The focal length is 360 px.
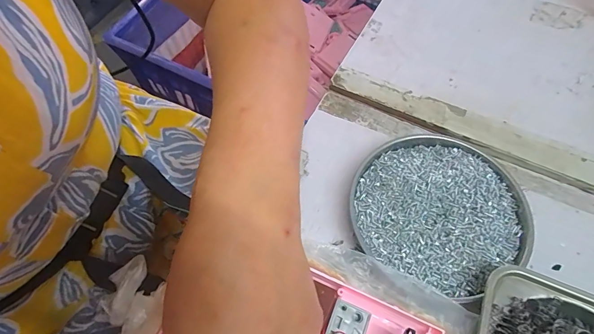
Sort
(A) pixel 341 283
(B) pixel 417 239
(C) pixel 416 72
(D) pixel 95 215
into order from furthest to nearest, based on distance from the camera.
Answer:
(C) pixel 416 72 → (D) pixel 95 215 → (B) pixel 417 239 → (A) pixel 341 283

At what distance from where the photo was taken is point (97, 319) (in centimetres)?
32.1

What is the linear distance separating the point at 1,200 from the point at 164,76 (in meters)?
0.642

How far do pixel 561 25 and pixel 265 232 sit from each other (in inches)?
17.15

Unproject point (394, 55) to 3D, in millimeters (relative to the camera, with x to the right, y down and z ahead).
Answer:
(104, -119, 383)

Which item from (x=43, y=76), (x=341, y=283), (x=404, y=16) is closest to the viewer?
(x=43, y=76)

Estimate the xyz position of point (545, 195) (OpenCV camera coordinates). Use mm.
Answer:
(214, 24, 309)

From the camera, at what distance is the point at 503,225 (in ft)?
0.908

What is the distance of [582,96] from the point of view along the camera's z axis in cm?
35.2

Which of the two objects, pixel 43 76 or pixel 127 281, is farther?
pixel 127 281

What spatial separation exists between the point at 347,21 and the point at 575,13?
86.8 centimetres

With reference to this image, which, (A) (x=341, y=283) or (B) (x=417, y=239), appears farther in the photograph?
(B) (x=417, y=239)

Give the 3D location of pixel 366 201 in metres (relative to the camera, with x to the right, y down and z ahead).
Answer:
(0.057, 0.028, 0.292)

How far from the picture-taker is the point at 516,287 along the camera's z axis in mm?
237

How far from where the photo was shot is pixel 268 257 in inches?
6.41

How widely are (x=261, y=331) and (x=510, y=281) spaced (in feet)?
0.585

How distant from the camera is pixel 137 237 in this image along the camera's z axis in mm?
352

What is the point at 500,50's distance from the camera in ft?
1.266

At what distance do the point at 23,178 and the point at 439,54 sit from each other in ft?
1.243

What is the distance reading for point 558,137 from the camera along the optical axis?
0.326 meters

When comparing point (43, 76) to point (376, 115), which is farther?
point (376, 115)

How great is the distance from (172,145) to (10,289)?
19.4 centimetres

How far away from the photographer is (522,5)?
1.364ft
